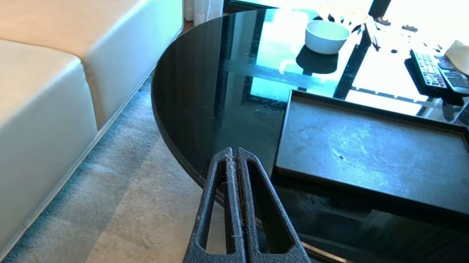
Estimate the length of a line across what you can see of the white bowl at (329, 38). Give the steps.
True span ≈ 10.2 cm
Edge pixels: (305, 32), (344, 42)
Span in the image = √((344 − 305)² + (42 − 32)²) = 40 px
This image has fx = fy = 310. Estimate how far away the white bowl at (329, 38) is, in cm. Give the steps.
Depth = focal length × true span / span in the image = 310 × 10.2 / 40 = 79.0 cm
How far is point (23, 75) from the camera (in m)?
0.702
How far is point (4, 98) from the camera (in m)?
0.633
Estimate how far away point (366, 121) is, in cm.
61.7
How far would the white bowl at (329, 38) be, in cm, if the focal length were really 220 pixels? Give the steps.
Depth = focal length × true span / span in the image = 220 × 10.2 / 40 = 56.1 cm
